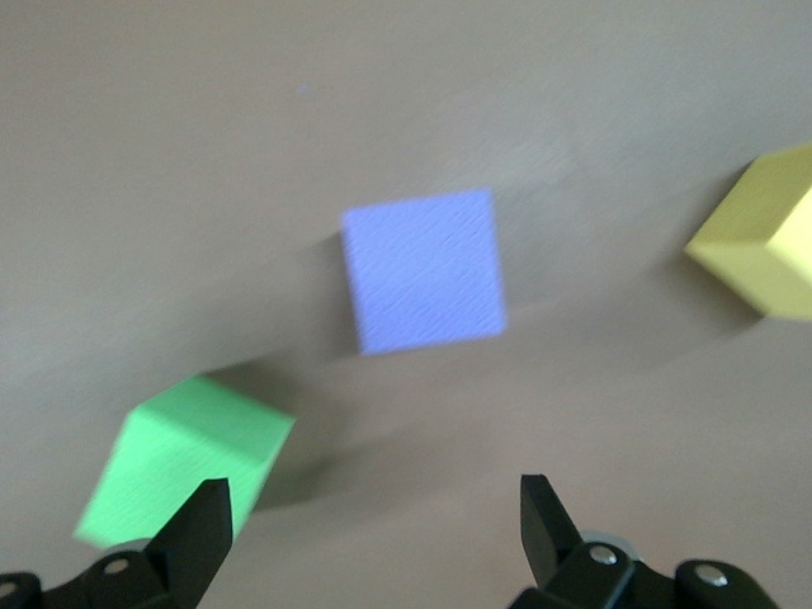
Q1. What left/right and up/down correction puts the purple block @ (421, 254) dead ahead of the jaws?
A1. 17 mm to the right / 76 mm up

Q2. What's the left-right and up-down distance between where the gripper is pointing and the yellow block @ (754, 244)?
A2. 165 mm to the right / 81 mm up

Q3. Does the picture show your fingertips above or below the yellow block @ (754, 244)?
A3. below

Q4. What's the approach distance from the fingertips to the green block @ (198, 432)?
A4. 47 mm

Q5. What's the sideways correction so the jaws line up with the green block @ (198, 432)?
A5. 79 mm to the left

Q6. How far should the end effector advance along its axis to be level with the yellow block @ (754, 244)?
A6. 61 mm

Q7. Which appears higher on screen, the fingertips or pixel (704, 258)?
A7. pixel (704, 258)

